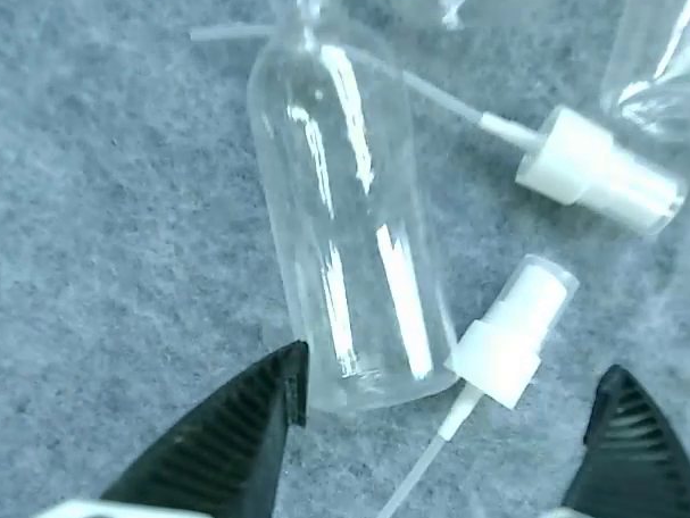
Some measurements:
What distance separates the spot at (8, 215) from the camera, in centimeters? 16.5 cm
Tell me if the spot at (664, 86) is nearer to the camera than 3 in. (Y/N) N
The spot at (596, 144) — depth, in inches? 5.5 in
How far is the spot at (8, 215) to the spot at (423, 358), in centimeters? 13.9 cm
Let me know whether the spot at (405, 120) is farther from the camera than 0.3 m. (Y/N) N
